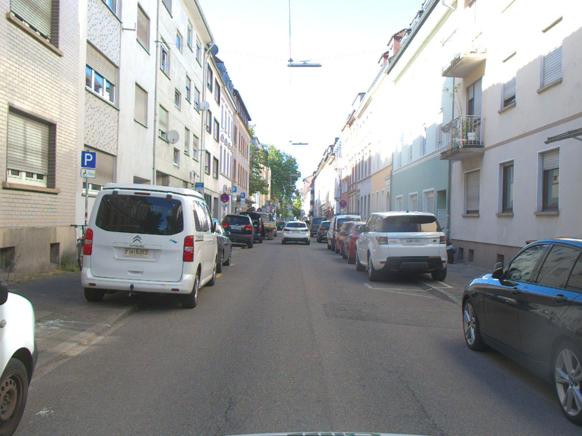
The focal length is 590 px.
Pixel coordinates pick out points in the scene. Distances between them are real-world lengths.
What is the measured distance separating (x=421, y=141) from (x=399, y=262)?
1521 centimetres

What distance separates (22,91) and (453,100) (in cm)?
1596

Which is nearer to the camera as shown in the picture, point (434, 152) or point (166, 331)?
point (166, 331)

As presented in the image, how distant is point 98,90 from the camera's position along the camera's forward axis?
20.3 meters

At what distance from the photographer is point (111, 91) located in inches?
775

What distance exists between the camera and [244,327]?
836 cm

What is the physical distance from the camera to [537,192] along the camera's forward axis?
1473cm

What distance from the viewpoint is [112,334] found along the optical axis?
794 cm

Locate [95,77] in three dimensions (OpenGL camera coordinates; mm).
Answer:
(-5828, 3996, -17622)

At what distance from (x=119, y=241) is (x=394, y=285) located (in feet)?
22.8

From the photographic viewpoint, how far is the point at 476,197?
20.0 metres

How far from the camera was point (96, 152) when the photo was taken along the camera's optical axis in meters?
17.8

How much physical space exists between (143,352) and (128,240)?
119 inches

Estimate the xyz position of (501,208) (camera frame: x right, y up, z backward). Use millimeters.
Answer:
(6283, 275, -17410)

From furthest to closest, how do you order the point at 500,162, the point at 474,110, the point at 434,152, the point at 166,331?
the point at 434,152 → the point at 474,110 → the point at 500,162 → the point at 166,331

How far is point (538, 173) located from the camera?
14666 mm

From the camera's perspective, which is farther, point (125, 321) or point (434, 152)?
point (434, 152)

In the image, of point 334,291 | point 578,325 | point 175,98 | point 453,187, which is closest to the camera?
point 578,325

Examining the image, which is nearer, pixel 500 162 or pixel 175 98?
pixel 500 162

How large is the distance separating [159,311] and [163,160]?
1768cm

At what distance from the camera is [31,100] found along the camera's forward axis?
12.5 meters

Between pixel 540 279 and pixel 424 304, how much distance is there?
5346 millimetres

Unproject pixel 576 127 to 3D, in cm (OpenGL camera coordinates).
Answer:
(526, 159, -1071)
